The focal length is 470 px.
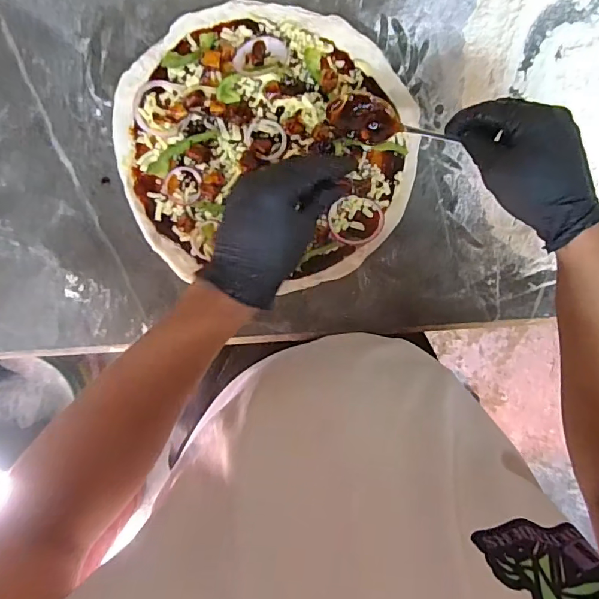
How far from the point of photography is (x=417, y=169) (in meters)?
0.502

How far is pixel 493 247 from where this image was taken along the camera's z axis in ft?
1.663

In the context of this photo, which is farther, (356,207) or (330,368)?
(356,207)

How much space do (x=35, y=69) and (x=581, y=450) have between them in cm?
63.5

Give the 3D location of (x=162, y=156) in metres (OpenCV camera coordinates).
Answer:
(-0.133, -0.150, 0.516)

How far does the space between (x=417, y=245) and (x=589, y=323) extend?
0.219 m

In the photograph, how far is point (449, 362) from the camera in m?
1.468

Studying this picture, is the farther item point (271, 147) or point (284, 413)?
point (271, 147)

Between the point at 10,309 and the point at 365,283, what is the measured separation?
38.3 cm

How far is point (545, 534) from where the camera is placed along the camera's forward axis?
250 millimetres

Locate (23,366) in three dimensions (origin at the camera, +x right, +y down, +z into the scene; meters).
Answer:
(-0.721, 0.178, 1.433)

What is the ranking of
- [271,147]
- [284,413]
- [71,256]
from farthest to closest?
[71,256] > [271,147] > [284,413]

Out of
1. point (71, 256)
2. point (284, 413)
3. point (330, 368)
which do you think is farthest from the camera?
point (71, 256)

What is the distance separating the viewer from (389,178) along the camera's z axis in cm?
49.6

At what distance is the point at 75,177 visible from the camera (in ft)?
1.751

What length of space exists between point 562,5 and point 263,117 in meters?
0.344

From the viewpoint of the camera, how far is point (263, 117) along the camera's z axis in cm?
49.8

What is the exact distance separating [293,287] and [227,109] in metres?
0.196

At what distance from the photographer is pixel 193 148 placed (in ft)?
1.673

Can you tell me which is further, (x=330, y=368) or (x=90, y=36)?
(x=90, y=36)

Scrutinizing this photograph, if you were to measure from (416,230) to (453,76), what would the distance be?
0.171 m

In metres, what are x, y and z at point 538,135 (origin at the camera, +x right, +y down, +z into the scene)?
(0.186, -0.127, 0.331)

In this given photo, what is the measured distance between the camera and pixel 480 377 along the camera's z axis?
1472 millimetres
